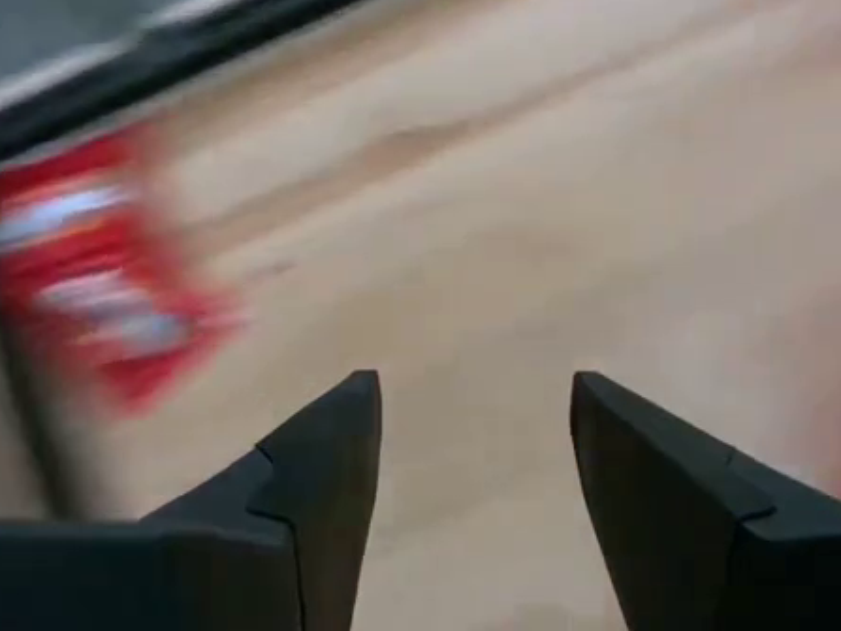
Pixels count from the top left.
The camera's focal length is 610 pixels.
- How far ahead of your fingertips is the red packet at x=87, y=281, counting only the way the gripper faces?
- Roughly 17.8 cm ahead of the tips.
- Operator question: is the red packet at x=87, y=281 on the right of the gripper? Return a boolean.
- false
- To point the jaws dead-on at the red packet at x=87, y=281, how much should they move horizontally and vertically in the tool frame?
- Go 17.3 cm left and 3.7 cm down.
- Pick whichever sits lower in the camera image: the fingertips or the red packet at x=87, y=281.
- In the camera image, the fingertips appear lower than the red packet at x=87, y=281.
